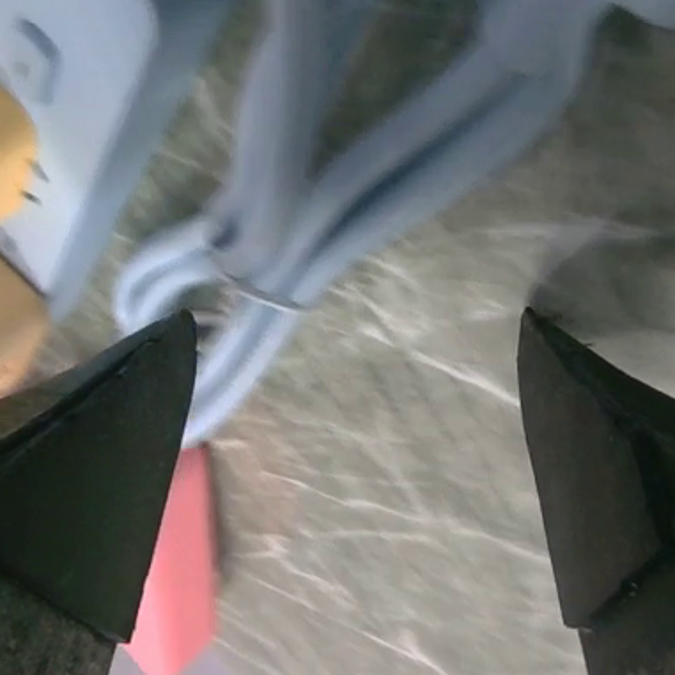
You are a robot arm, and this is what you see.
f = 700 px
If you pan a magnifier upward starting at the photo's bottom edge, which of the pink block at (174, 631) or the socket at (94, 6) does it pass over first?
1. the socket 2. the pink block
2.
If this photo were converted to a disparity image with closer points shown lighter, which would be lighter, the socket or the pink block at (174, 631)?
1. the socket 2. the pink block
1.
If a grayscale depth render shows close things white and distant things black, which would be whiter, the socket or the pink block at (174, 631)?
1. the socket 2. the pink block
1.
Tapping the socket on its left edge sends it which way, toward the centre or away from the centre of the image?
1. toward the centre 2. away from the centre
1.
